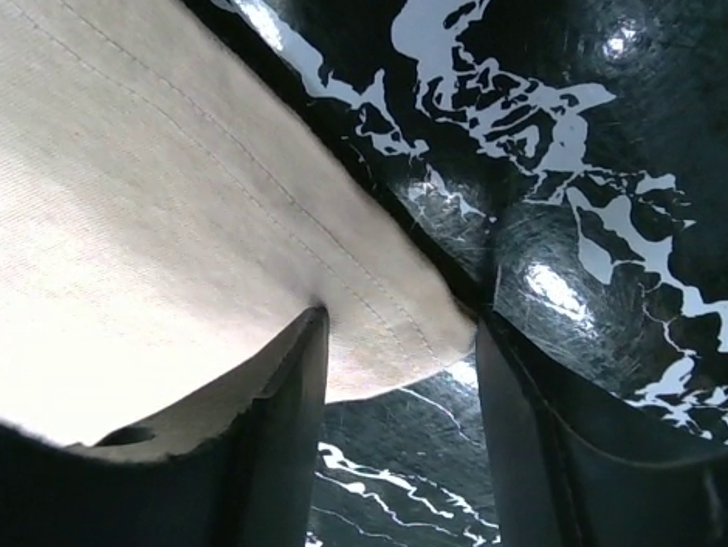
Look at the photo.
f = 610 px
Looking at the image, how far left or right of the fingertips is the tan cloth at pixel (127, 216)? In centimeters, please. Left: 5.7 centimeters
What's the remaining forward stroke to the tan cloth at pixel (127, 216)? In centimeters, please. Around 0.6 centimeters
